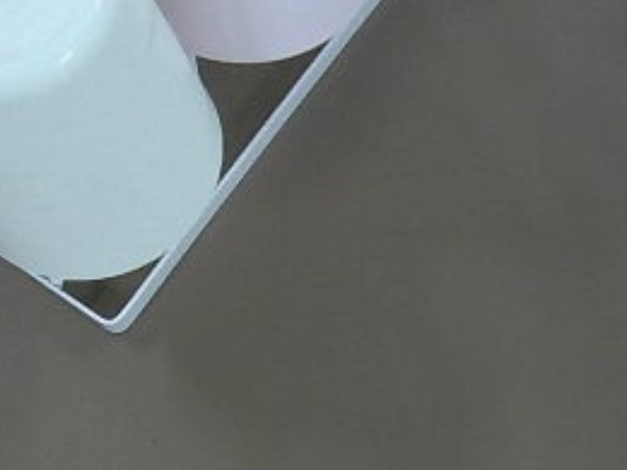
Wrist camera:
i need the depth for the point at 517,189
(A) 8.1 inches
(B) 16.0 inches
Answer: B
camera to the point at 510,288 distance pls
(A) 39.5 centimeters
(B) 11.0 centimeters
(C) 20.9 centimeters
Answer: A
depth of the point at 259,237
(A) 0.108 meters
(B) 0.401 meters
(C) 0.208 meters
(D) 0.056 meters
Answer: B
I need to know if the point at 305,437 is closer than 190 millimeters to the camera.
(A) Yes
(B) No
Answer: B
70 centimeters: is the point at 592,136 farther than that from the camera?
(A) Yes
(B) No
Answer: B
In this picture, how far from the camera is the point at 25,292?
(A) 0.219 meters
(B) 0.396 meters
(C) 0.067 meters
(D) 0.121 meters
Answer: B
